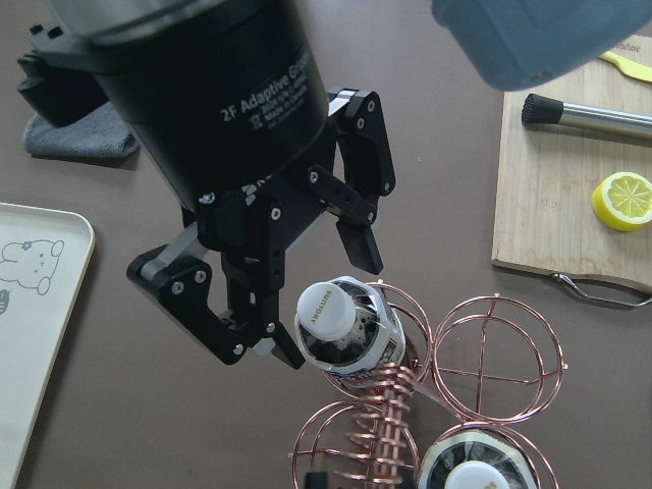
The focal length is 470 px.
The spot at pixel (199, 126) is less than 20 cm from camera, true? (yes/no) yes
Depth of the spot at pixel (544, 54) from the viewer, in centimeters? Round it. 17 cm, roughly.
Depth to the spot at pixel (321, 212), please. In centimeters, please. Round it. Somewhere near 23 cm.
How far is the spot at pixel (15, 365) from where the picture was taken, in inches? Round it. Estimated at 18 in.
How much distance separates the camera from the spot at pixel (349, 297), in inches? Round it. The spot at pixel (349, 297) sits about 12 in away.
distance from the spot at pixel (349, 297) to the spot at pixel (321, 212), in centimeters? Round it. 9 cm or so.
